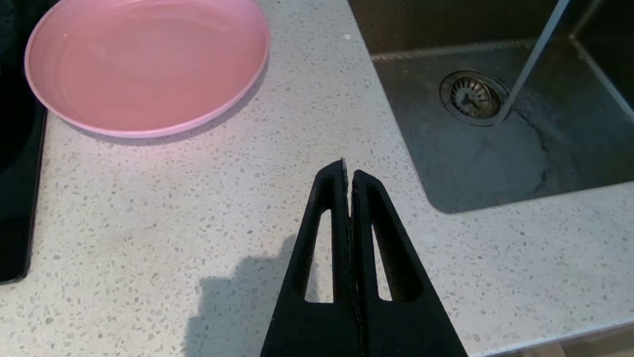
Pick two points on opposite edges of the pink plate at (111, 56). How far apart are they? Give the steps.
Physical span ~ 19.0 cm
Edge pixels: (25, 64), (269, 42)
Apparent span = sqrt((269 - 25)**2 + (64 - 42)**2) = 245 px
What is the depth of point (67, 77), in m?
0.334
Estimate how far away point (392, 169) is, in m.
0.314
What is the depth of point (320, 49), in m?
0.371
